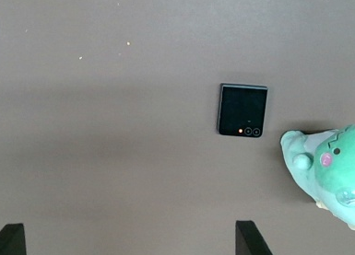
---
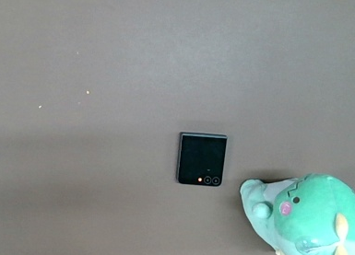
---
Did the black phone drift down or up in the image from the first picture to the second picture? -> down
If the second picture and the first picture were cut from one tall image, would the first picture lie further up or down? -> down
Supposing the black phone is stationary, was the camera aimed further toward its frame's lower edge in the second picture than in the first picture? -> no
